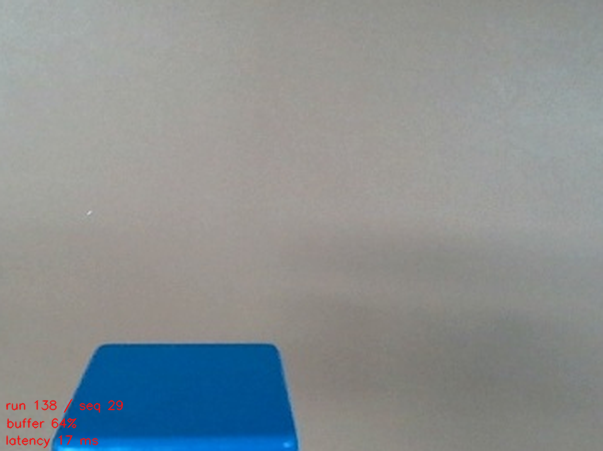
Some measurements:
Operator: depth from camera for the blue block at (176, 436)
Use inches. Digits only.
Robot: 5.0
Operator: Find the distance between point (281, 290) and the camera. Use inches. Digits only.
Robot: 19.4
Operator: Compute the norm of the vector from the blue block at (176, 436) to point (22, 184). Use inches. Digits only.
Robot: 15.0
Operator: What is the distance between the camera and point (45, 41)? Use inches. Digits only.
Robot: 17.6
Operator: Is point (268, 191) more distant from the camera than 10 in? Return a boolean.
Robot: True
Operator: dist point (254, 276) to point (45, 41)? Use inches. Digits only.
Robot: 8.7
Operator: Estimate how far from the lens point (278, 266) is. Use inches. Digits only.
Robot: 19.2
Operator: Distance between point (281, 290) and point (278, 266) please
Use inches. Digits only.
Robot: 0.7
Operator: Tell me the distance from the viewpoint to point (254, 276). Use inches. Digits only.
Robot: 19.2
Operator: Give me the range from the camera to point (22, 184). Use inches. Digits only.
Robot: 18.0
